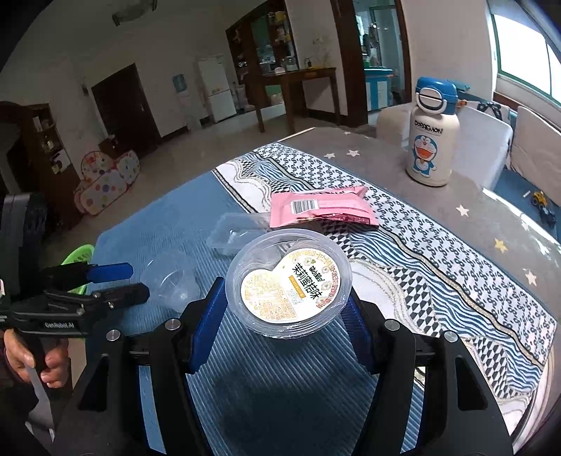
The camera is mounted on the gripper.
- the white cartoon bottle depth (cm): 23.8
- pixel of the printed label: (289,281)
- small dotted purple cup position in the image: No small dotted purple cup in this image.
